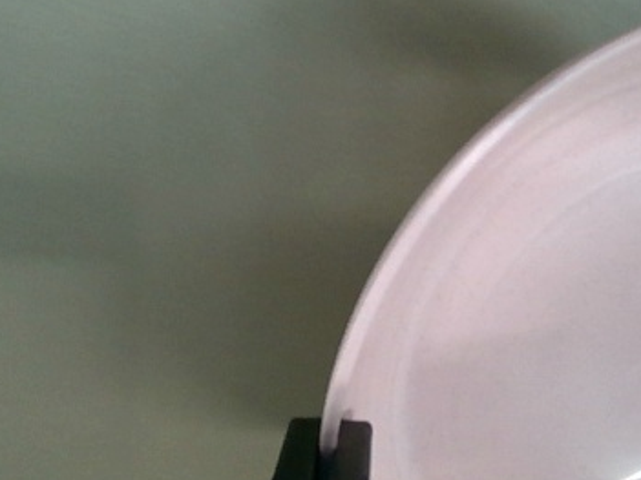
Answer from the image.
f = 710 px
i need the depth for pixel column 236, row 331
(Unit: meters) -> 0.321m
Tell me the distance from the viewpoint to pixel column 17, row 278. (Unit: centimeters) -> 31.2cm
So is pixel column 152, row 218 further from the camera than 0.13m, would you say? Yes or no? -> yes
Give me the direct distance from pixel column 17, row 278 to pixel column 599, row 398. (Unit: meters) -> 0.243m
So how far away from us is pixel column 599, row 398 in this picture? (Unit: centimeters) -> 17.6cm
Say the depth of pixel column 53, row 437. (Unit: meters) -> 0.345m
